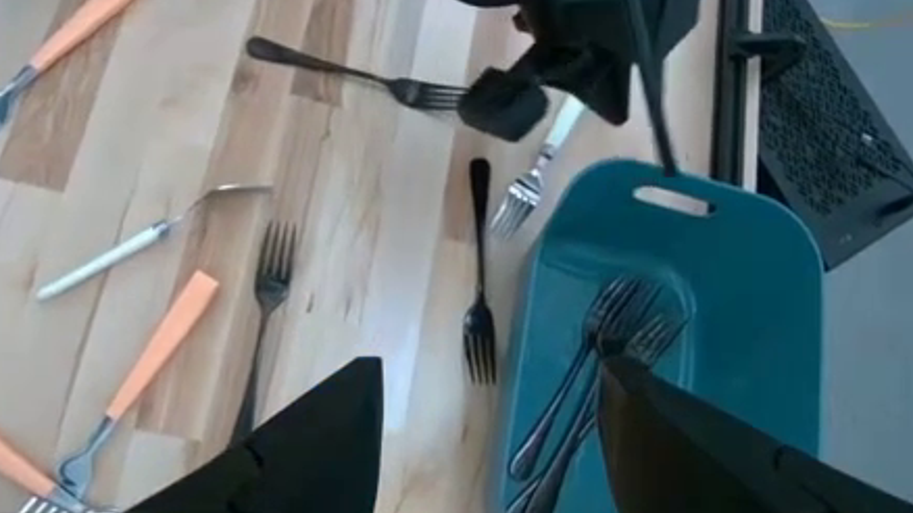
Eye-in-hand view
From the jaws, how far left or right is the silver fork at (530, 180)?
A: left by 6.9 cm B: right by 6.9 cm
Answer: B
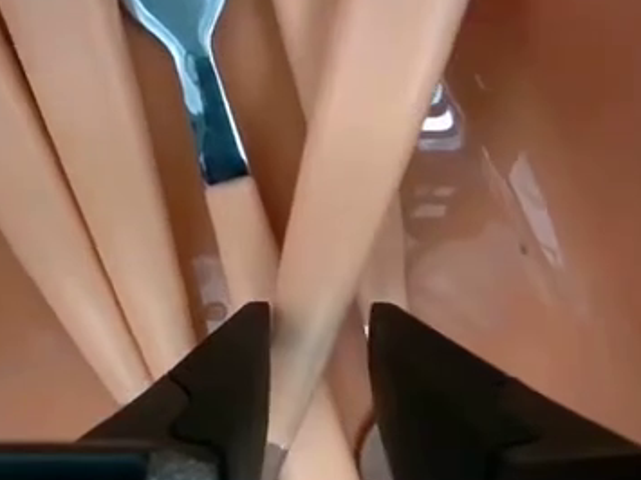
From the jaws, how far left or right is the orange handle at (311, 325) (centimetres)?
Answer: Left by 0.2 cm.
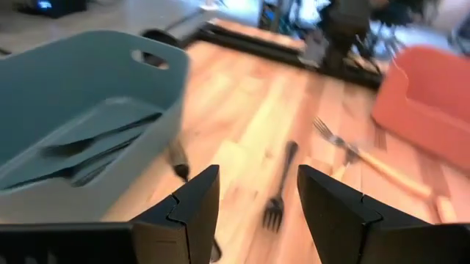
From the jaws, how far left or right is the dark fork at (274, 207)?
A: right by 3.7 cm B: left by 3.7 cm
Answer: A
